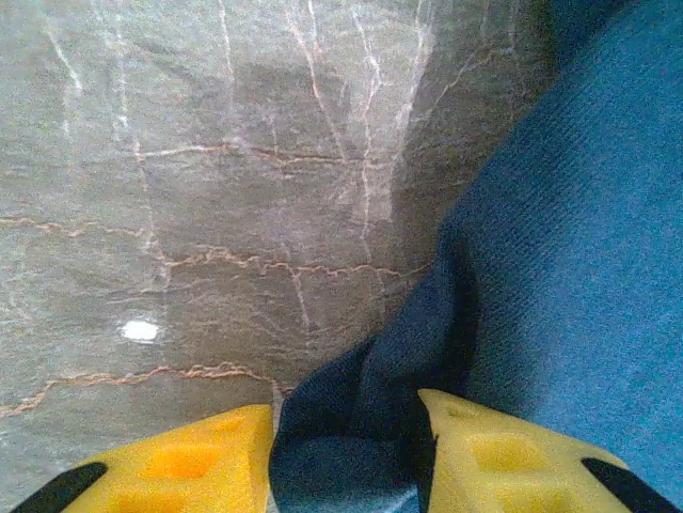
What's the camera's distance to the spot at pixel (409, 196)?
~8.9 cm

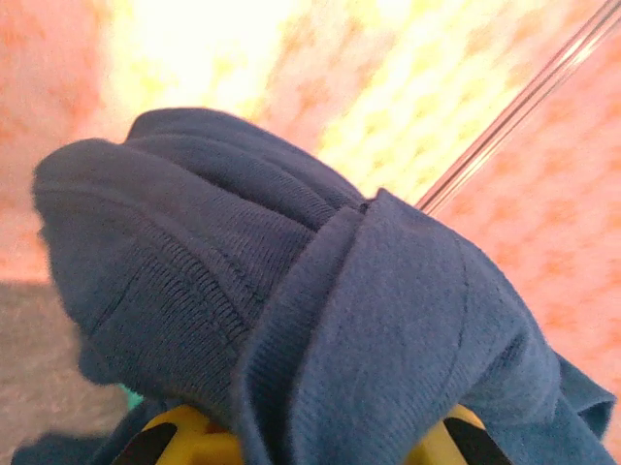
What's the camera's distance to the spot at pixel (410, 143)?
~71.9 cm

